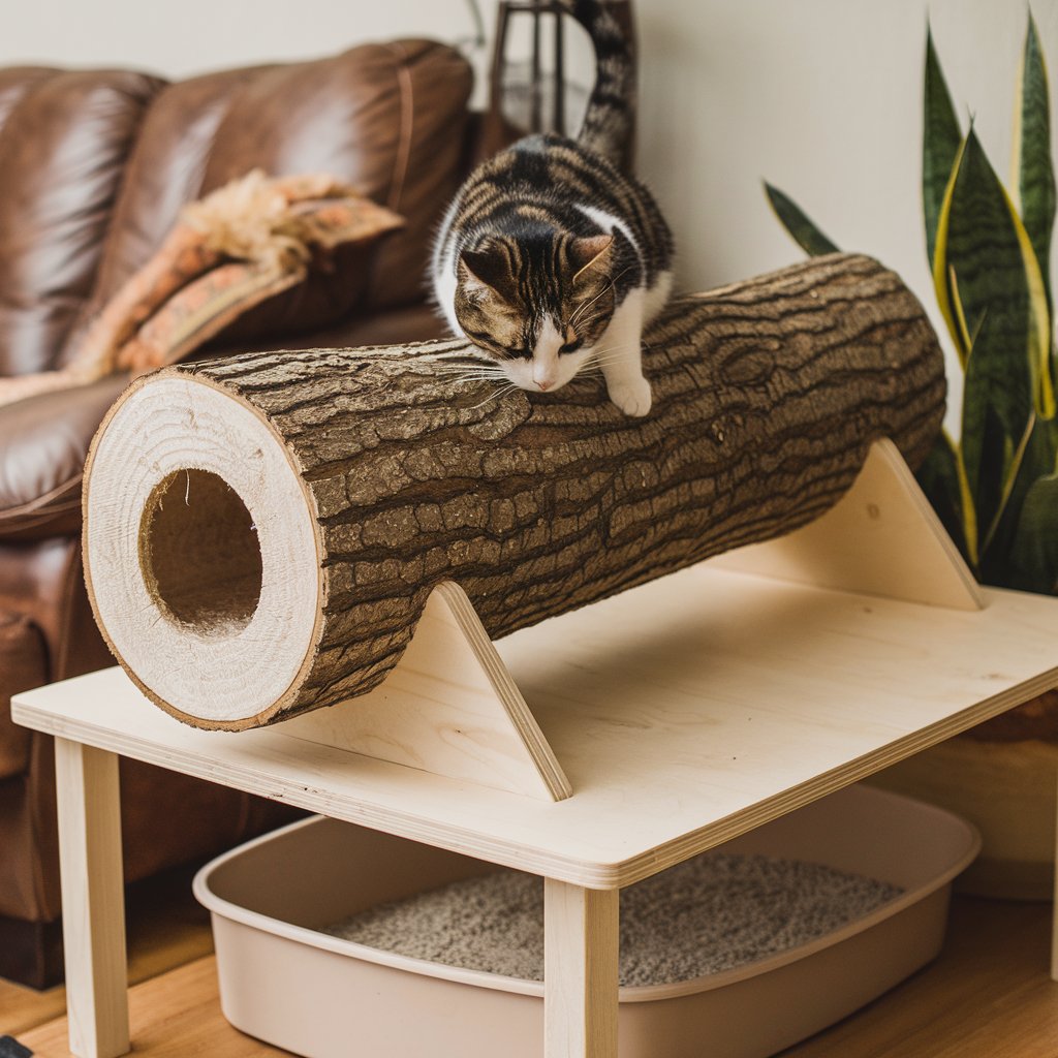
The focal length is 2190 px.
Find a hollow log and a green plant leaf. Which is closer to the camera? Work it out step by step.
Hollow log: at (472, 484), depth ≈ 143.6 cm
Green plant leaf: at (992, 319), depth ≈ 190.4 cm
Depths: 143.6 < 190.4
Closer to the camera: hollow log
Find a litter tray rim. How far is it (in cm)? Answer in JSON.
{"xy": [535, 985], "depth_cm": 149.6}
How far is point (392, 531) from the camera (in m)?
1.382
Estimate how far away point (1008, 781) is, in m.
1.885
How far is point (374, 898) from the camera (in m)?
1.793
